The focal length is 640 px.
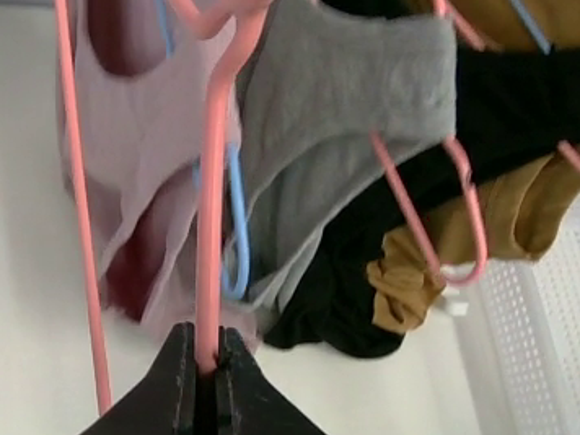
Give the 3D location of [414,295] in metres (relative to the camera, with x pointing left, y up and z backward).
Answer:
(-0.122, -0.078, -0.645)

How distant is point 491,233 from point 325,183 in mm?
189

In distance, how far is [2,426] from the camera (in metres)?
0.465

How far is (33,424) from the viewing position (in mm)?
476

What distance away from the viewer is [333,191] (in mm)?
394

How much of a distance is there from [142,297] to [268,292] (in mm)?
119

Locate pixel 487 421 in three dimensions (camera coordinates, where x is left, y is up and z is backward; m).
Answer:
(-0.203, -0.210, -0.667)

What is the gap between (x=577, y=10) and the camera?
16.88 inches

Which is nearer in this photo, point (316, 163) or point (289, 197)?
point (316, 163)

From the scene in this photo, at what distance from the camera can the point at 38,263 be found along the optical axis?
1.727ft

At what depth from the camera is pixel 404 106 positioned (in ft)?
0.978

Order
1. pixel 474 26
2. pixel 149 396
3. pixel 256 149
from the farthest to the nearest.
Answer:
pixel 474 26 → pixel 256 149 → pixel 149 396

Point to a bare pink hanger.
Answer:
[212, 214]

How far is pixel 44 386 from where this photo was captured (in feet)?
1.608

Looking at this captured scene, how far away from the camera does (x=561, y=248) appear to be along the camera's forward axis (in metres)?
0.807

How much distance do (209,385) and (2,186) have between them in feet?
1.644

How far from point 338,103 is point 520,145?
12.3 cm

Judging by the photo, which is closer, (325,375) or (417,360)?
(325,375)
